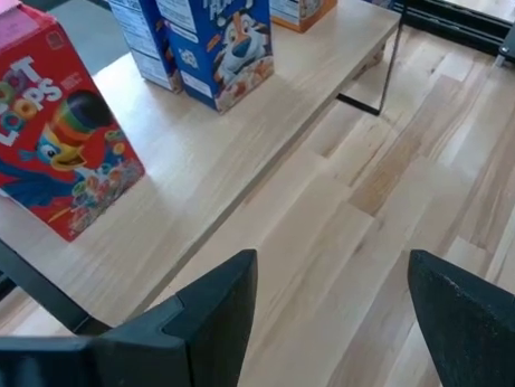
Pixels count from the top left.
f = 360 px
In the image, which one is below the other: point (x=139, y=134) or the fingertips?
the fingertips
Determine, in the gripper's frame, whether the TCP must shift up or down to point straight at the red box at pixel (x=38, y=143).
up
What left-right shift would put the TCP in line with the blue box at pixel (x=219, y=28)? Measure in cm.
left by 7.1cm
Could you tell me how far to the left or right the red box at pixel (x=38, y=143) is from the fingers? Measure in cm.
left by 15.4cm
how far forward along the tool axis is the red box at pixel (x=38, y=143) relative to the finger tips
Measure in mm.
95mm
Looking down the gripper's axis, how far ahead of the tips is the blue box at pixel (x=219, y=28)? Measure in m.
0.183m
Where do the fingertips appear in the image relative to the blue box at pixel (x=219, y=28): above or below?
below
